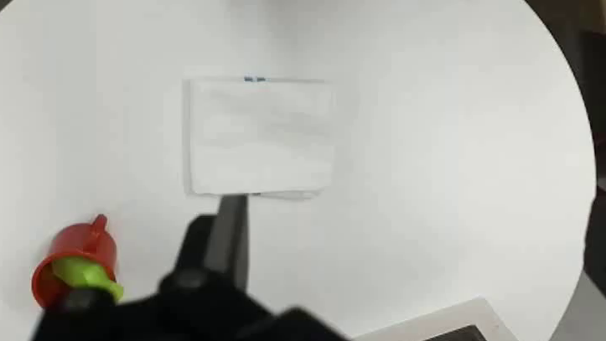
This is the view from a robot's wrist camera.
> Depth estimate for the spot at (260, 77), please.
71.3 centimeters
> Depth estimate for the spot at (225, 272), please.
12.1 centimeters
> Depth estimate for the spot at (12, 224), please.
73.3 centimeters
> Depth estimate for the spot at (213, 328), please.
10.3 centimeters
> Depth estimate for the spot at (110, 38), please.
67.1 centimeters
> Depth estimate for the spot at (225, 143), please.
73.3 centimeters
